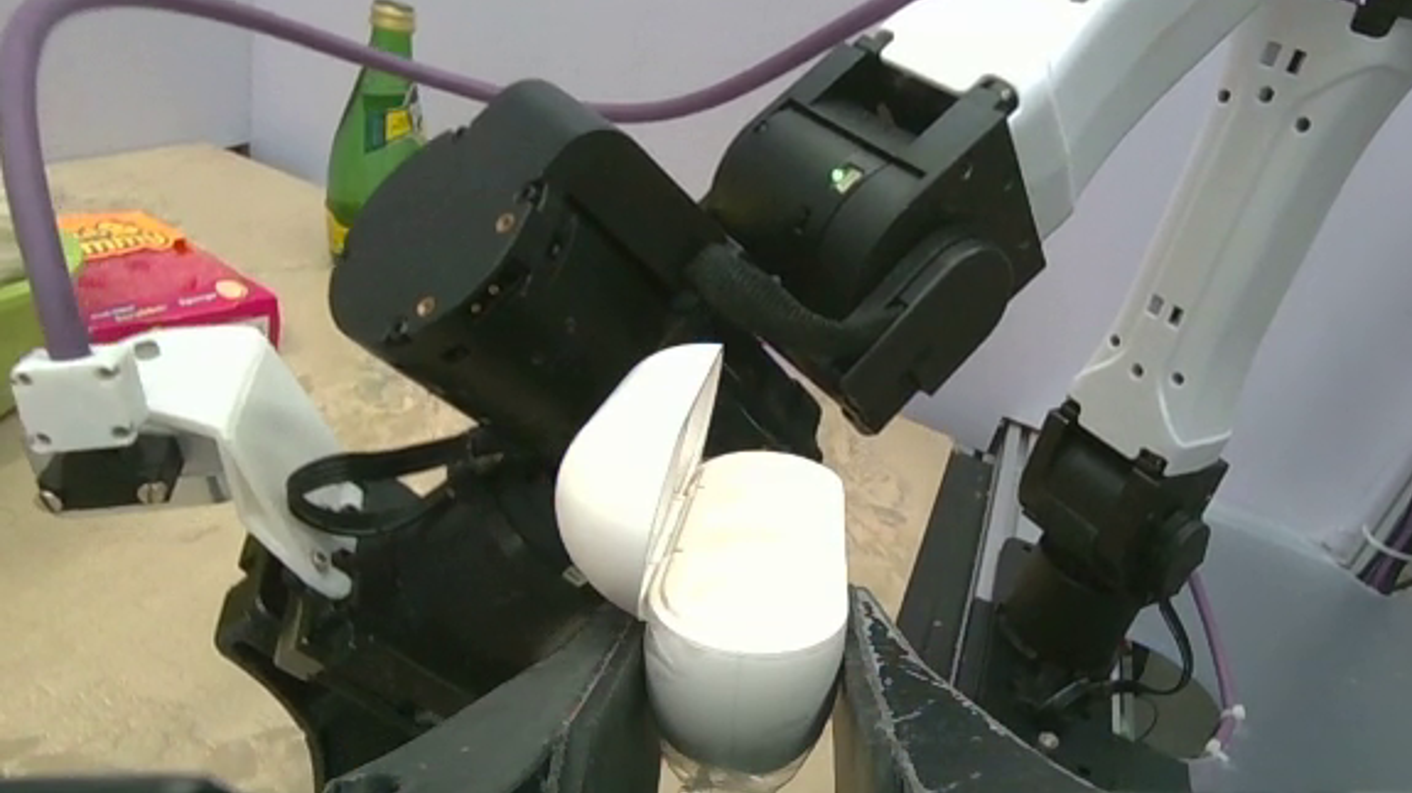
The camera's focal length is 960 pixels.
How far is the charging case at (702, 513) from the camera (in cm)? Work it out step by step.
Physical span ≈ 5.0 cm
Endpoints: (631, 374), (816, 734)
Apparent span = √((816 - 631)² + (734 - 374)²) = 405 px
Depth = focal length · physical span / apparent span = 960 · 5.0 / 405 = 11.9 cm
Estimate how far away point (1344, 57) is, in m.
0.34
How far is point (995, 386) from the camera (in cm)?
77.8
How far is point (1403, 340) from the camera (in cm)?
67.7
